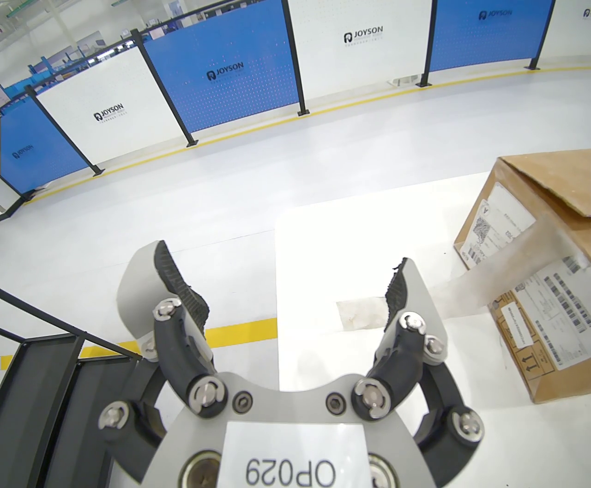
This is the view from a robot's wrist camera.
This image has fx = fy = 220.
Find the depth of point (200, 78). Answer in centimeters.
Its depth is about 225.8 centimeters.
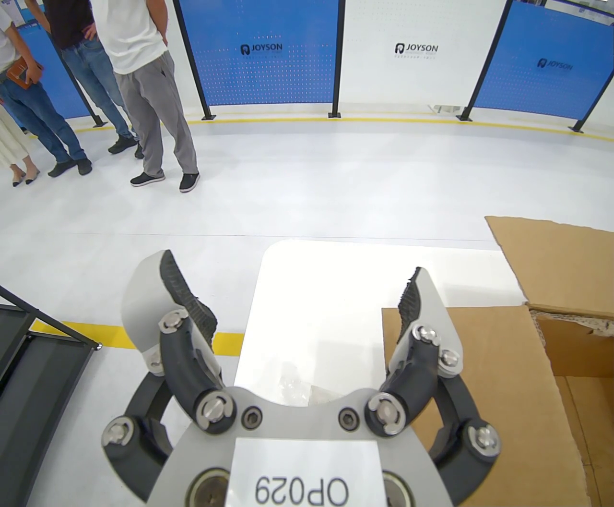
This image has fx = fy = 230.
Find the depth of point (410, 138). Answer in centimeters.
Its depth is about 212.4 centimeters.
